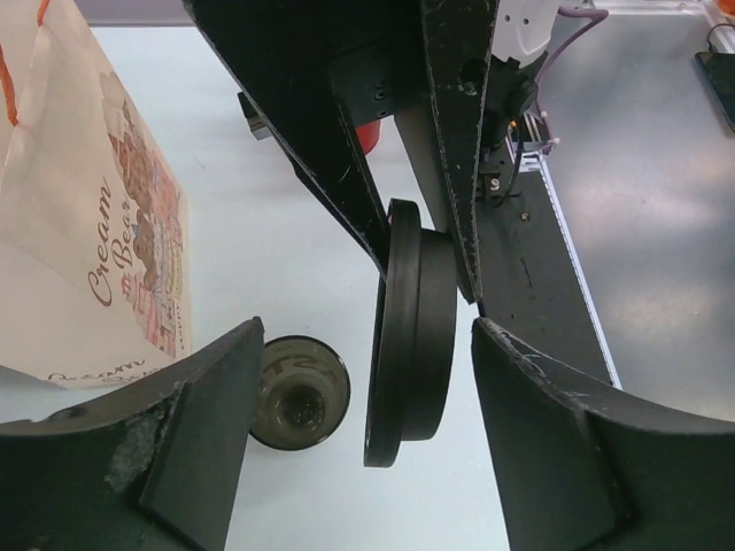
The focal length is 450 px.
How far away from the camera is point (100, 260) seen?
0.280m

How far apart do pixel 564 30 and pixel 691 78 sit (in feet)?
0.672

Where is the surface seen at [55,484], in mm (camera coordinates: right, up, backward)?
(-38, -25, -54)

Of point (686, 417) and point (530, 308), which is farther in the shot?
point (530, 308)

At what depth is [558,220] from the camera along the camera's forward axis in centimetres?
54.5

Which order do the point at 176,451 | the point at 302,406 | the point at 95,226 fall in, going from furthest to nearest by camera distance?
the point at 302,406, the point at 95,226, the point at 176,451

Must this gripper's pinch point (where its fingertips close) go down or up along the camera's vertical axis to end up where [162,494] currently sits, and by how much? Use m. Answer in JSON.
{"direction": "down", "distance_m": 0.020}

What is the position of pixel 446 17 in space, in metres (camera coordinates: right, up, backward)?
(0.018, 0.061, -0.105)

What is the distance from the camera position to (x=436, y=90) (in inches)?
4.61

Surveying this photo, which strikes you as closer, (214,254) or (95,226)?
(95,226)

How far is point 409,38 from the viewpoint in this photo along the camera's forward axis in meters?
0.128

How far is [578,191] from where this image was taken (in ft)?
1.866

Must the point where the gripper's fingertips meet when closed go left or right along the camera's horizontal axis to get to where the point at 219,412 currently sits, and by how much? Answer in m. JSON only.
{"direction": "left", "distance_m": 0.034}

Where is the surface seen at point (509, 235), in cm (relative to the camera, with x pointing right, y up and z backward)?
(16.3, 5.1, -53.1)

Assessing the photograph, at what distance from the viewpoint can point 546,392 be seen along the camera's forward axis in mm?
87

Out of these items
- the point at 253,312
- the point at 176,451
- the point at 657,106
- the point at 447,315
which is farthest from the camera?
the point at 657,106

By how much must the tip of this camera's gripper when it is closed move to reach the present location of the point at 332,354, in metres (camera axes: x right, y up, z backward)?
(-0.029, -0.043, -0.212)

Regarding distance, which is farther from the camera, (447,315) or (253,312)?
(253,312)

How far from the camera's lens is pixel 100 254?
0.281 m

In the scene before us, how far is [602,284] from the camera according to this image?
1.683ft

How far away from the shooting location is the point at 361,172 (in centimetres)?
12.9

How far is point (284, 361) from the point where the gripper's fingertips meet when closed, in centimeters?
26.9

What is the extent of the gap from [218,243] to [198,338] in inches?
4.33

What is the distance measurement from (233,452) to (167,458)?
39 millimetres

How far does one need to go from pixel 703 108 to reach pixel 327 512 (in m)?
0.741

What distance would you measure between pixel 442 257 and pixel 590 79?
671mm

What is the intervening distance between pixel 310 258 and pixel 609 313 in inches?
13.31
